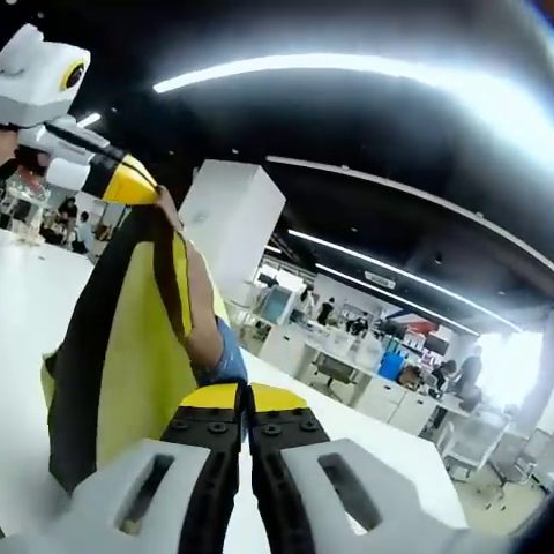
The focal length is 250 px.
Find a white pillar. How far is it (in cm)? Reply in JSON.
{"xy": [232, 207], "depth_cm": 311.2}
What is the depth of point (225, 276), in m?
3.294
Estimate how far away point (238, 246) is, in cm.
332.0
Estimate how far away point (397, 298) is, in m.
5.299
